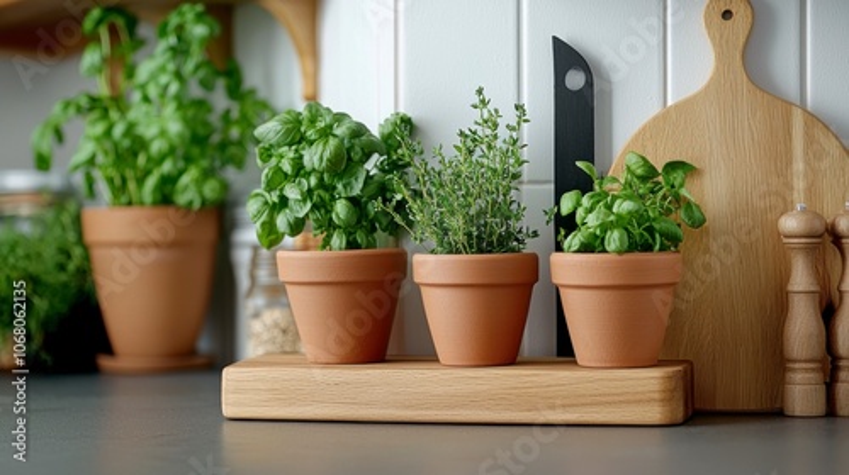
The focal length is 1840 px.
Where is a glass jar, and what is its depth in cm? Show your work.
Location: (269, 309)
Edge pixels: (258, 246), (275, 352)
Size in the image = √((275 - 258)² + (352 - 246)²) = 107 px
True size ≈ 10.7 cm
Distance = focal length · true size / size in the image = 1840 · 10.7 / 107 = 184.0 cm
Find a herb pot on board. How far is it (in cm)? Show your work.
Location: (617, 304)
Edge pixels: (593, 253), (644, 365)
Size in the image = √((644 - 593)² + (365 - 253)²) = 123 px
True size ≈ 9.9 cm
Distance = focal length · true size / size in the image = 1840 · 9.9 / 123 = 148.1 cm
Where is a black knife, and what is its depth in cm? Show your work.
Location: (569, 141)
Edge pixels: (566, 355), (573, 50)
Size in the image = √((573 - 566)² + (355 - 50)²) = 305 px
True size ≈ 26.8 cm
Distance = focal length · true size / size in the image = 1840 · 26.8 / 305 = 161.7 cm
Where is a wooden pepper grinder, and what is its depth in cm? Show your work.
Location: (804, 314)
Edge pixels: (802, 204), (805, 414)
Size in the image = √((805 - 802)² + (414 - 204)²) = 210 px
True size ≈ 17.4 cm
Distance = focal length · true size / size in the image = 1840 · 17.4 / 210 = 152.5 cm
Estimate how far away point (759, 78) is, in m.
1.59
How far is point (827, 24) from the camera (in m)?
1.59
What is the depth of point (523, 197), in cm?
162.0
